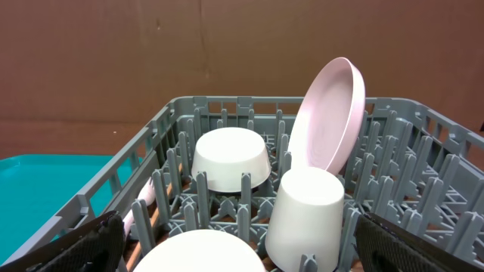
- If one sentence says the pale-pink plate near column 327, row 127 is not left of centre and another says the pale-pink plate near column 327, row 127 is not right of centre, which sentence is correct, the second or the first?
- the first
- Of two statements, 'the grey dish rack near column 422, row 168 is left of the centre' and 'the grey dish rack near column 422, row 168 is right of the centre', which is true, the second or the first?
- the second
